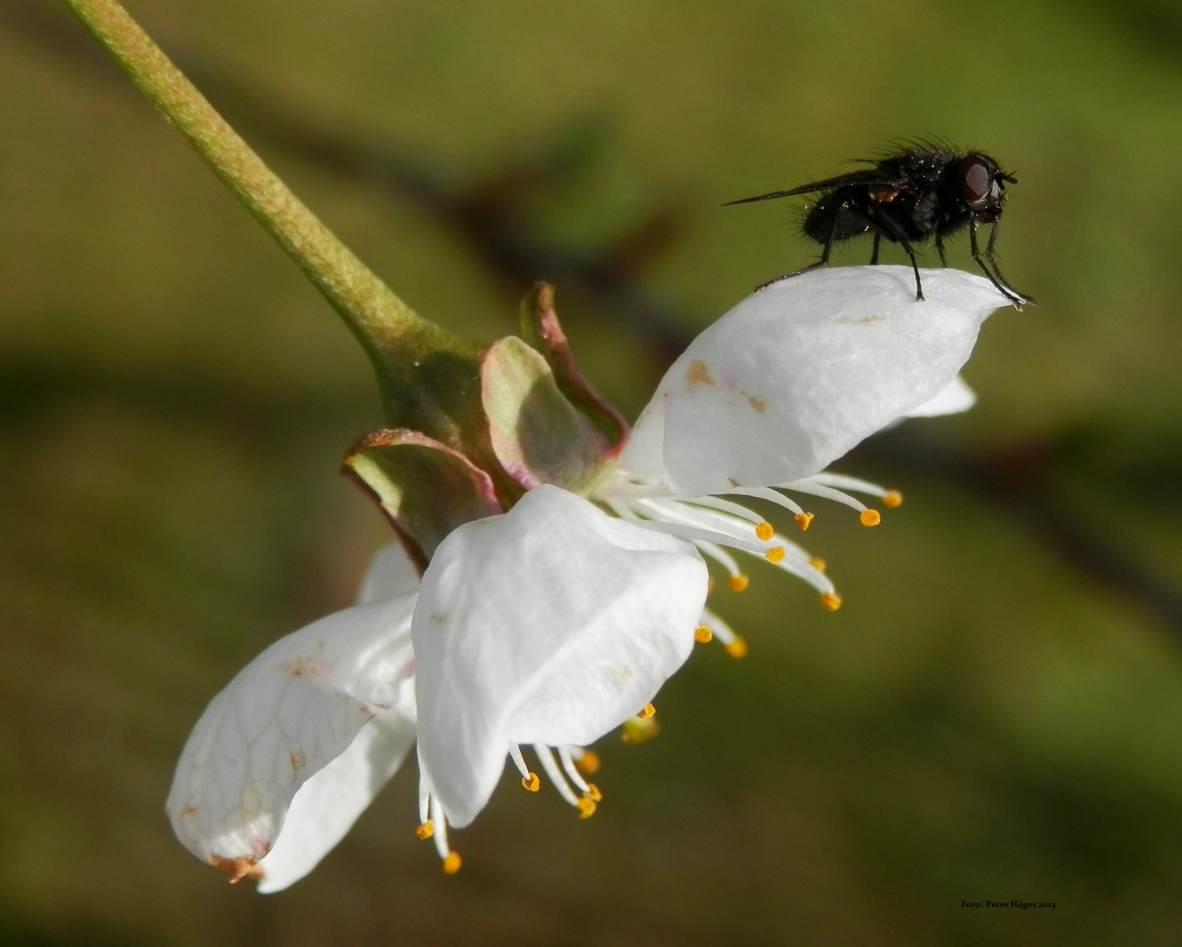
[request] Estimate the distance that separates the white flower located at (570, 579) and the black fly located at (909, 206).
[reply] 1.7 cm
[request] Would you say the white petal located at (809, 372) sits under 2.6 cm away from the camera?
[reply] No
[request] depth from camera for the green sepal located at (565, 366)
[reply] 4.9 cm
